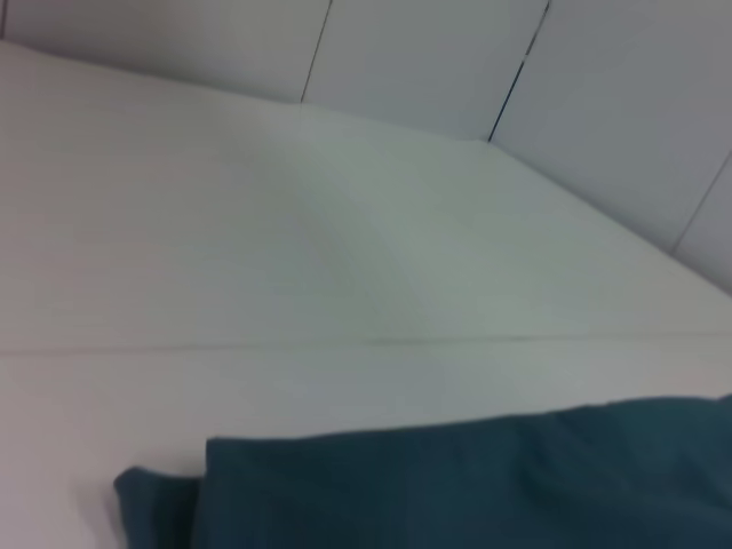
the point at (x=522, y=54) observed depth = 119.9 centimetres.
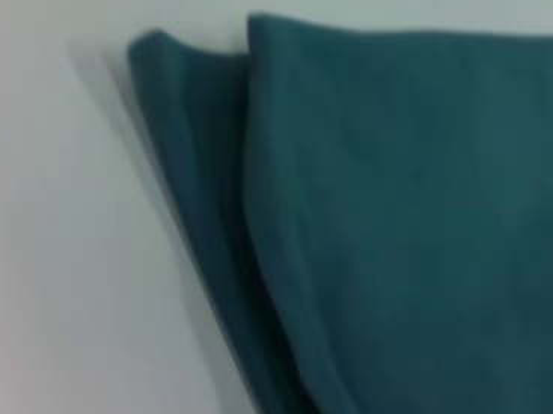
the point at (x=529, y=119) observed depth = 37.7 centimetres.
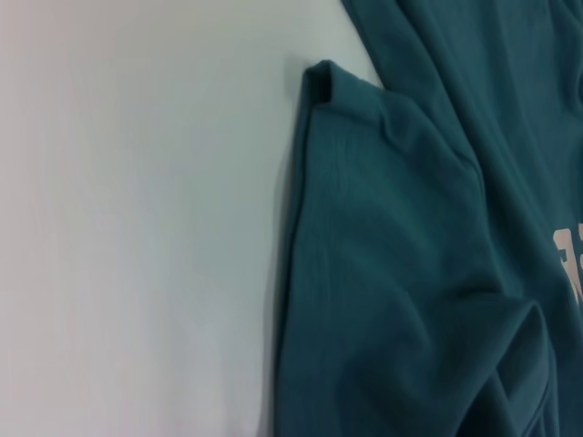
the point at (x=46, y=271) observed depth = 14.5 centimetres.
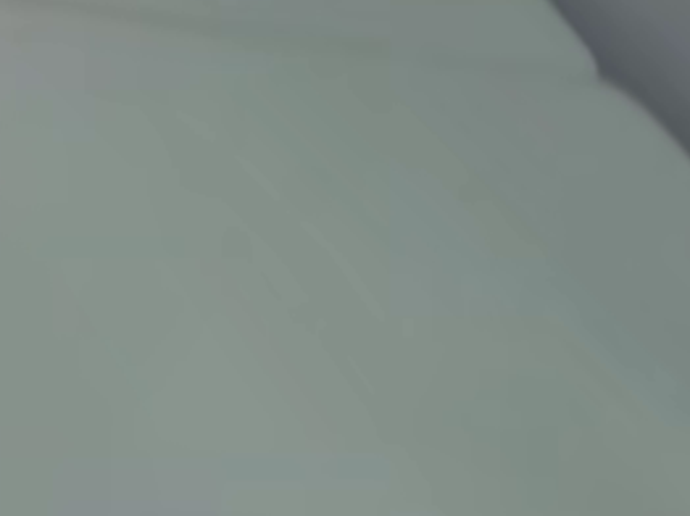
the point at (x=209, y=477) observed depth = 34.7 centimetres.
